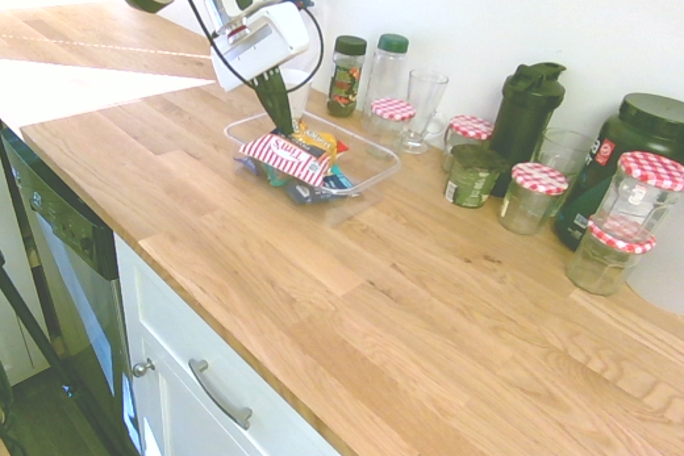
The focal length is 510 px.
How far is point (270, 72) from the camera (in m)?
0.76
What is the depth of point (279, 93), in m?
0.78
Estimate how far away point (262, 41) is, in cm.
72.9
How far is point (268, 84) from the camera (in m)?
0.77
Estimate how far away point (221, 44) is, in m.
0.80
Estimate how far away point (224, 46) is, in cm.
79.6
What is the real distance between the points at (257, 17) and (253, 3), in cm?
2.1
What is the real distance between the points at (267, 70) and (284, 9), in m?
0.09
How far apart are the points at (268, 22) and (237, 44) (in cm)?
8.8
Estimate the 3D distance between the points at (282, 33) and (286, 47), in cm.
1.9
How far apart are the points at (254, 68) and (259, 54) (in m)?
0.03
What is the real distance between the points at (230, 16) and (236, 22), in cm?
1.8
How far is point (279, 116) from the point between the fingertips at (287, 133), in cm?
3.2
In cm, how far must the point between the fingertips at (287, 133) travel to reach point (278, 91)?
6.6
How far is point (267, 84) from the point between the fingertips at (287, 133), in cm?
8.0
